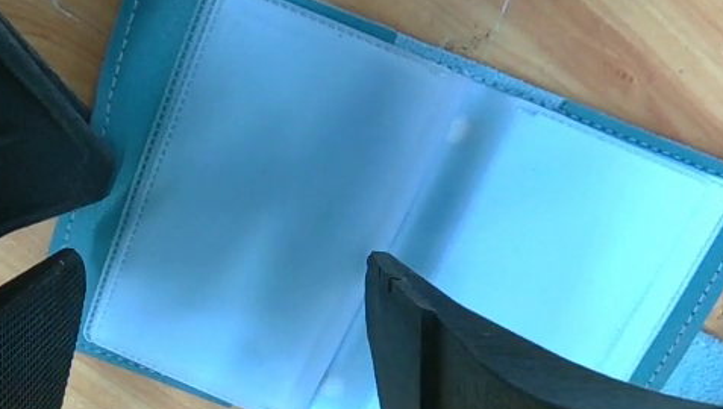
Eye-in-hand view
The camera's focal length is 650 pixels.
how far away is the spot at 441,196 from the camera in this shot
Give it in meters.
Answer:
0.158 meters
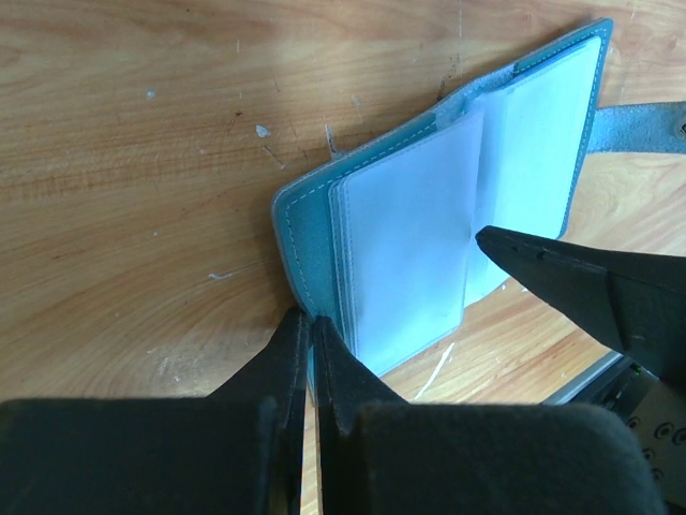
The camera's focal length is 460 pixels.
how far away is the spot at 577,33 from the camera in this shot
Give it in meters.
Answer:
0.172 meters
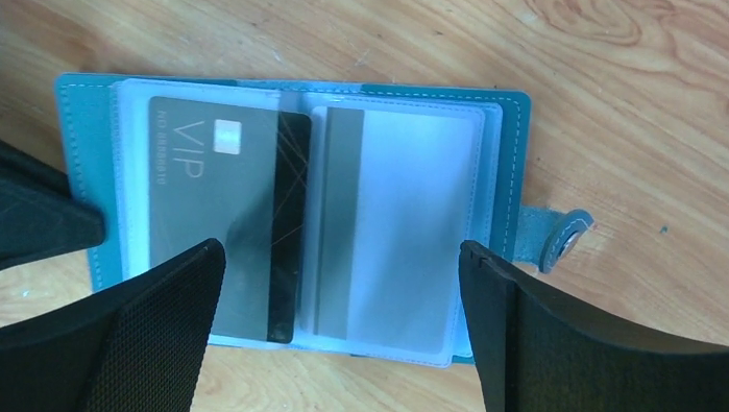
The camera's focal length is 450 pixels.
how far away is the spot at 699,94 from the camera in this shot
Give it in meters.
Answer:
0.157 meters
